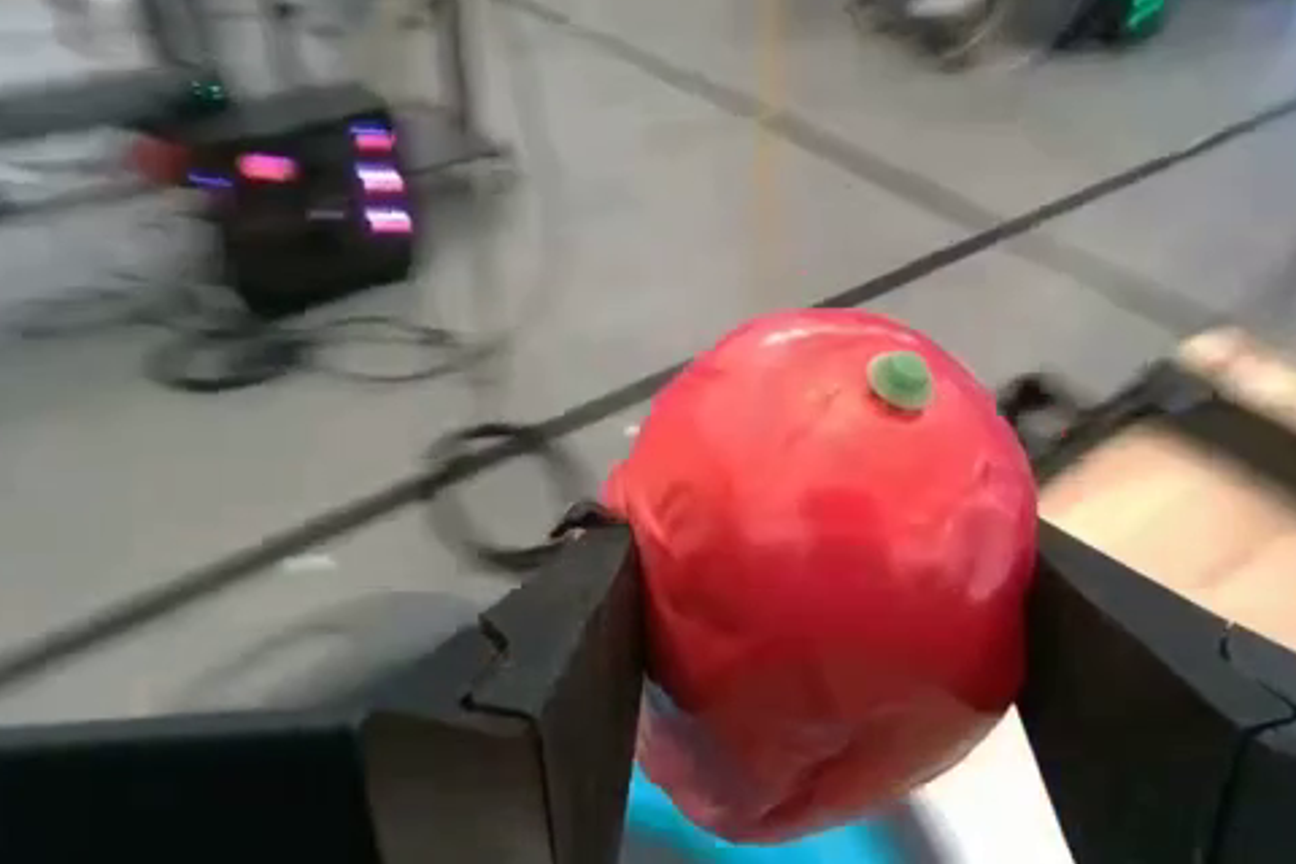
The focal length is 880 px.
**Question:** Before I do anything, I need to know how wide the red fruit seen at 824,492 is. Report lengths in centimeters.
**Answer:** ~4.1 cm

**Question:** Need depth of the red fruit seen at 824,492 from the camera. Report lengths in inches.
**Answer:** ~3.4 in

